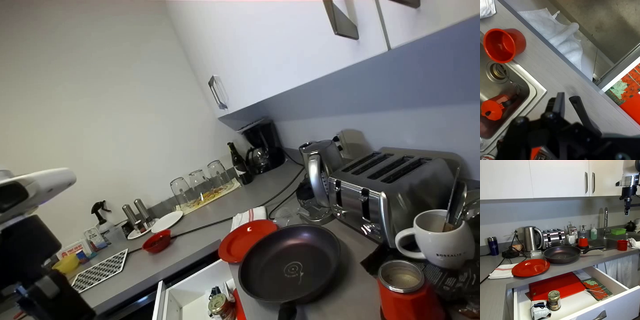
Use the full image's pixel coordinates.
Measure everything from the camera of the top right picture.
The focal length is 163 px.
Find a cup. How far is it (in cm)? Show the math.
Position in the image: (520, 42)
Edges: (504, 29), (504, 62)
Apparent span = 62 - 29 = 33 px
Real span ≈ 8.7 cm
Depth = focal length · real span / apparent span = 163 · 8.7 / 33 = 43.0 cm
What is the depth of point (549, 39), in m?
0.601
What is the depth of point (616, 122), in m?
0.554
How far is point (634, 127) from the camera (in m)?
0.557
